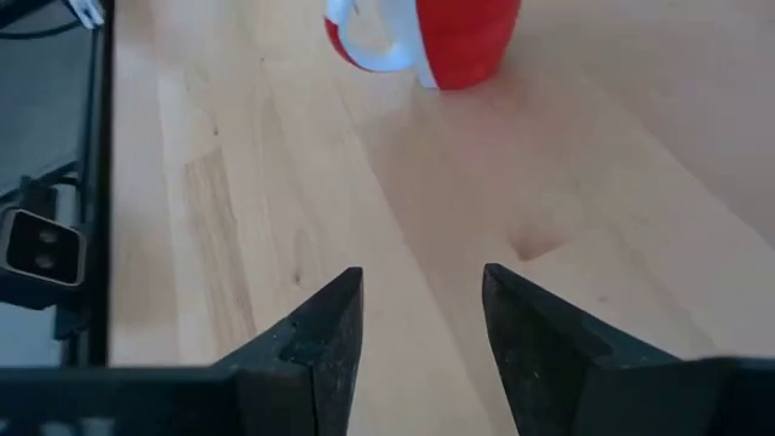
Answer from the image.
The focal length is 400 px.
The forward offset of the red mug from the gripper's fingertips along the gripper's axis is 13 centimeters.
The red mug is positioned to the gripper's right.
